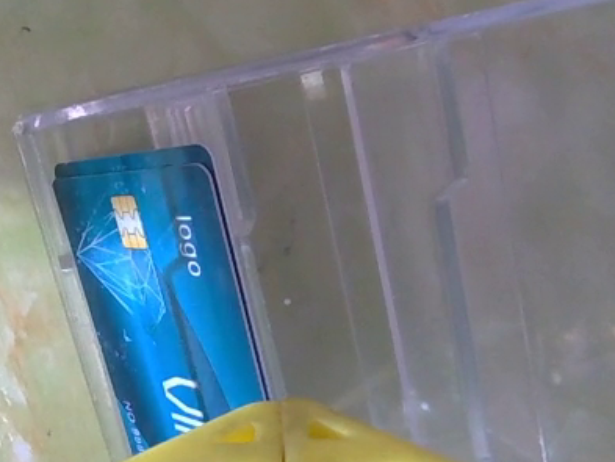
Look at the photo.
Q1. Between the surface at [373, 459] and the surface at [307, 257], which is further from where the shot was taken? Answer in JSON.
A1. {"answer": "surface at [307, 257]"}

Q2. Between the surface at [534, 254] and the surface at [166, 19], which is further from where the shot was taken? Answer in JSON.
A2. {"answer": "surface at [534, 254]"}

Q3. camera to the surface at [571, 212] distance pls
In centimeters, please. Round it. Answer in JSON.
A3. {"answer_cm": 16}

Q4. Check whether the distance from the camera to the surface at [316, 72] exceeds 8 centimeters. Answer in JSON.
A4. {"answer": true}

Q5. Report the depth value at the surface at [262, 52]. In centimeters, please. Round it. Answer in JSON.
A5. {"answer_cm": 14}

Q6. Kindly provide the distance between the surface at [373, 459] and the surface at [262, 52]. In centimeters, please. Round it. Answer in JSON.
A6. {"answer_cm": 10}

Q7. I want to know how far the surface at [307, 257] is from the surface at [166, 19]. In centimeters, please. Round it. Answer in JSON.
A7. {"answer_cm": 7}

